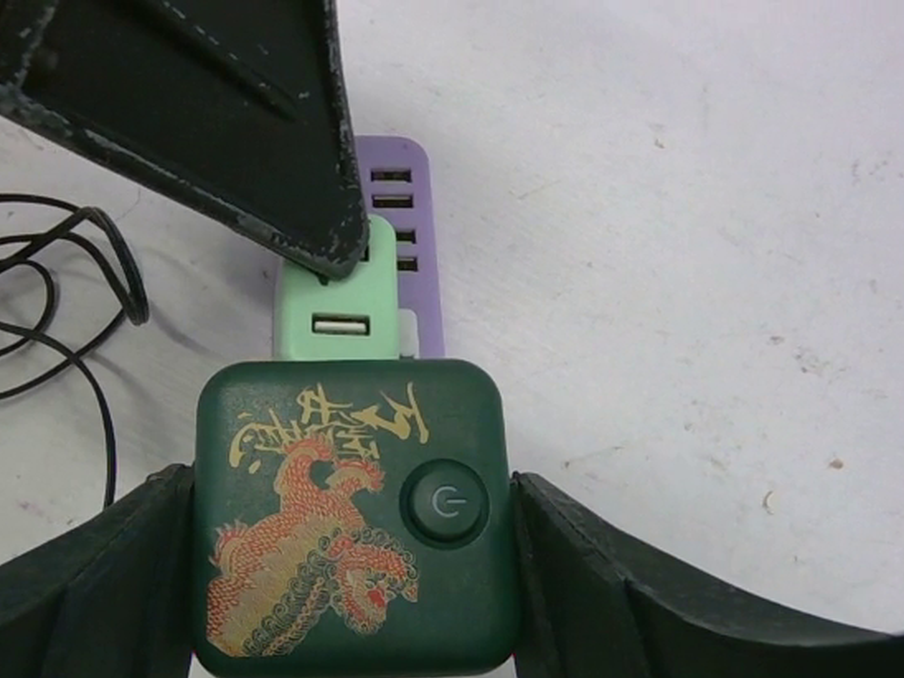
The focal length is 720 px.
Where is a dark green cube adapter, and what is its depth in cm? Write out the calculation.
Pixel: (353, 581)
Edge pixels: (194, 523), (510, 518)
Size in pixels = sqrt((510 - 194)^2 + (523 - 518)^2) = 316 px
Actual size ≈ 5.4 cm
Depth = focal length * actual size / size in pixels = 720 * 5.4 / 316 = 12.3 cm
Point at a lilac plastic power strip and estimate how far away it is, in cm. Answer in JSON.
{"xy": [393, 160], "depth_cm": 22.2}
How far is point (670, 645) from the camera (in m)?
0.067
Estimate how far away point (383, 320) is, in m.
0.154
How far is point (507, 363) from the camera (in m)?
0.236
